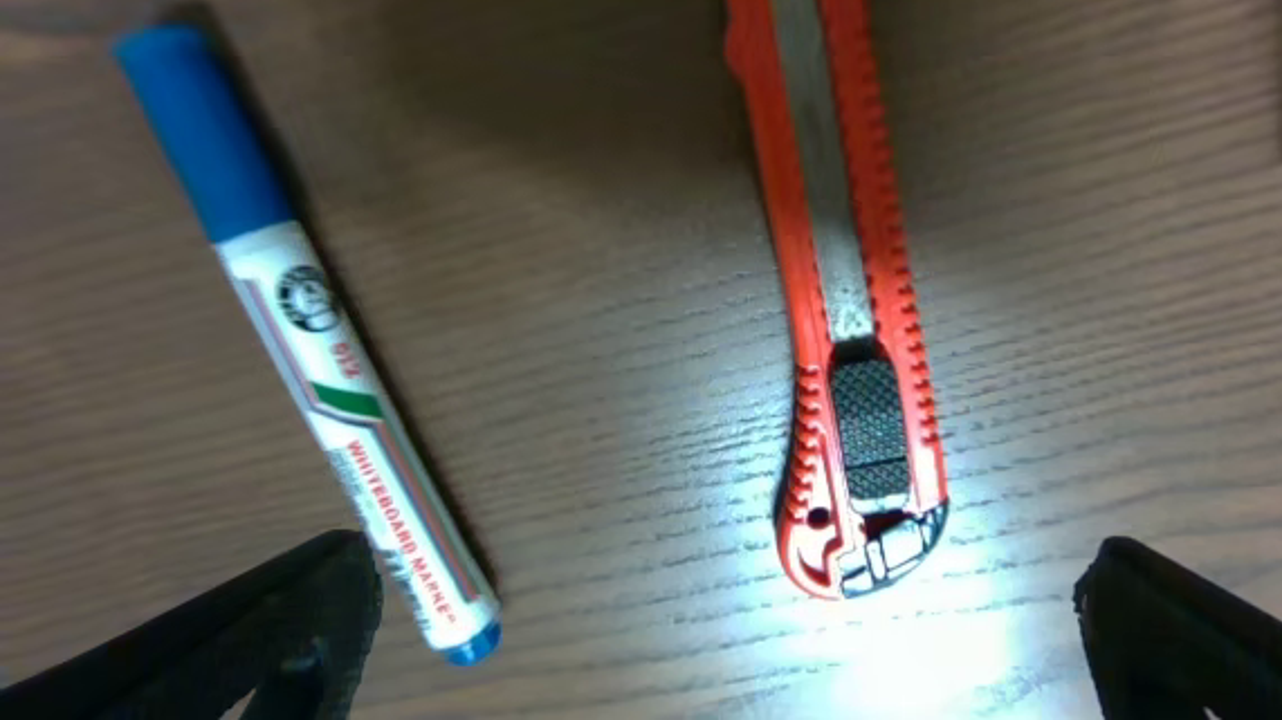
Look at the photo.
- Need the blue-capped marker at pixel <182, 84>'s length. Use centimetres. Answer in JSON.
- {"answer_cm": 13.8}
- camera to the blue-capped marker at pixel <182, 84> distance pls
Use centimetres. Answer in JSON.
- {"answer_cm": 12.8}
